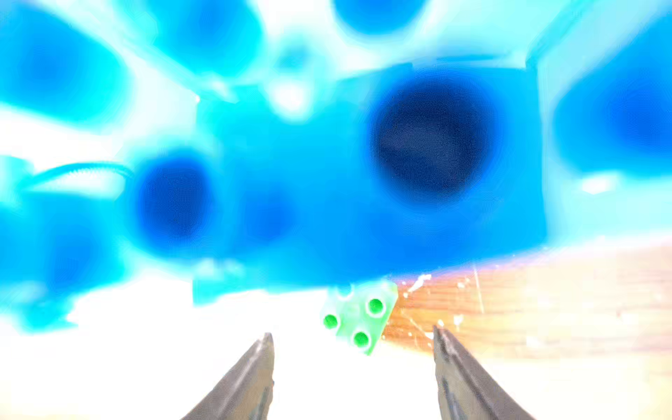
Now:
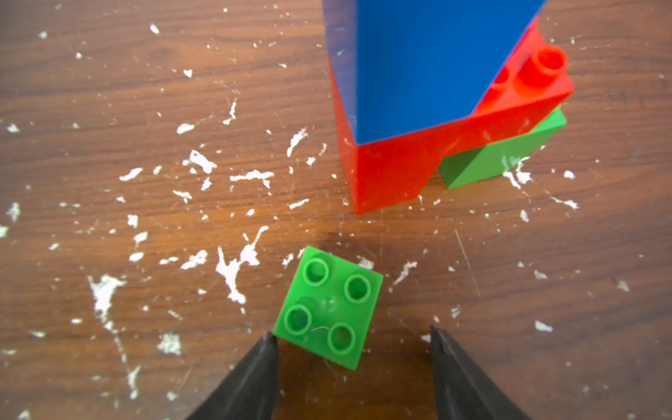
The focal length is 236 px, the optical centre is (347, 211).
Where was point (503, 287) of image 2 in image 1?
[506, 306]
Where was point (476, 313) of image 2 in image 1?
[476, 323]
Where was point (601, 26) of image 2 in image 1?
out of view
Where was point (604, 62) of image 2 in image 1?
out of view
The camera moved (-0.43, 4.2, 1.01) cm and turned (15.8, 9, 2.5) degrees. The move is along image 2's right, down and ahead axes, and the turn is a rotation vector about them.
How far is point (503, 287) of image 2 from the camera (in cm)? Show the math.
In image 1: (506, 306)
Lens distortion: small
With the camera's turn undone = (506, 306) rotated by (-15.8, -9, -2.5) degrees = (482, 372)
Disparity in y = 372 - 287 = 85 px
Pixels from centre = 372 - 211 = 161 px
Depth = (focal length * move down - pixels from centre * move ahead) / disparity = (236 * 4.2 - 161 * 1.01) / 85 = (991.2 - 162.61) / 85 = 828.59 / 85 = 9.7 cm
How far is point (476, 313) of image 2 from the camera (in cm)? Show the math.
In image 1: (476, 323)
Lens distortion: small, but non-square pixels can throw off triangulation
Estimated depth: about 10.0 cm
